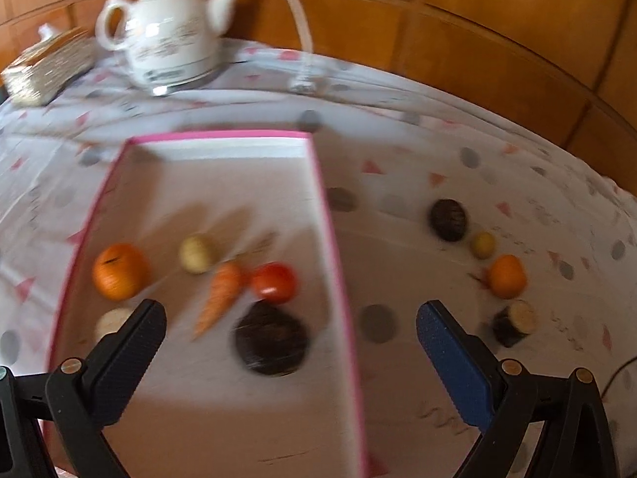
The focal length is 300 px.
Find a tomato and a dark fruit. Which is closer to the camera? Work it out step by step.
Tomato: at (275, 283), depth ≈ 18.8 cm
Dark fruit: at (272, 341), depth ≈ 15.9 cm
Comparison: 15.9 < 18.8
Closer: dark fruit
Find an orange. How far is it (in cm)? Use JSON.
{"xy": [120, 272], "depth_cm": 17.2}
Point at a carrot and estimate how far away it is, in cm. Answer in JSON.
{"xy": [229, 281], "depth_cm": 19.2}
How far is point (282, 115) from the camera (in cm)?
33.8
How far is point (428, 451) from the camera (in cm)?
13.7
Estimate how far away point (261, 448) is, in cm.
13.7
